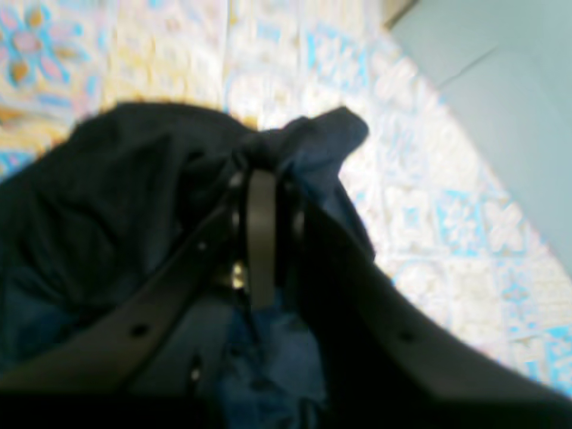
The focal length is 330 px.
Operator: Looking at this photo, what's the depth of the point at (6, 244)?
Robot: 16.3 cm.
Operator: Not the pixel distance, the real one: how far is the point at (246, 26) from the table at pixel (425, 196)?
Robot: 26.4 cm.
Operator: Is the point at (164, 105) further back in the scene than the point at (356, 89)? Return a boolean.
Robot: False
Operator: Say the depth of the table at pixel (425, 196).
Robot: 38.3 cm.
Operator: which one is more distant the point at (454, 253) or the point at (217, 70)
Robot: The point at (454, 253).
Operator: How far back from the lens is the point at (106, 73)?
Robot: 23.0 cm.
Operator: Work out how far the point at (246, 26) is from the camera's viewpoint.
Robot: 31.0 cm.
